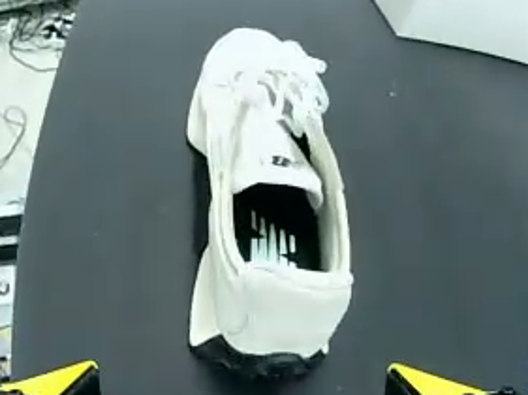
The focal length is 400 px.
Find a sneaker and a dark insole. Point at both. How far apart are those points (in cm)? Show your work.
Sneaker: at (273, 275), depth ≈ 17.4 cm
Dark insole: at (273, 215), depth ≈ 25.9 cm
Gap across the image ≈ 3.0 cm
Depth gap = 25.9 - 17.4 = 8.5 cm
Straight-line distance = √(gap across the image² + depth gap²) = √(3.0² + 8.5²) = 9.0 cm
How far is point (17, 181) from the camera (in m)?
1.134
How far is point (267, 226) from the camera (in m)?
0.256
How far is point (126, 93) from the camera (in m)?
0.348
